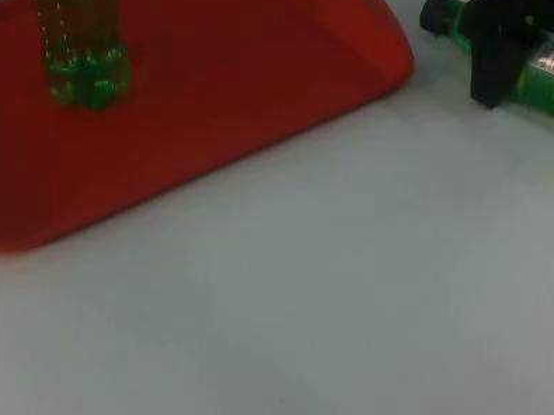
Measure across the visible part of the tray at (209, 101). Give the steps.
Actual size ≈ 12.9 cm
Edges: (103, 0), (174, 186)
Size in pixels = √((174 - 103)² + (186 - 0)²) = 199 px
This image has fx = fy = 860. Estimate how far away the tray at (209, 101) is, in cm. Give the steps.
Distance = focal length × actual size / size in pixels = 860 × 12.9 / 199 = 55.7 cm
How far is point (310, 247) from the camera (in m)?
0.53
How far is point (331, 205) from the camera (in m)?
0.55
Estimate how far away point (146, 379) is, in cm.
46.8
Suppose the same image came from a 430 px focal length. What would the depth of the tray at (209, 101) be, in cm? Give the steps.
Distance = focal length × actual size / size in pixels = 430 × 12.9 / 199 = 27.9 cm
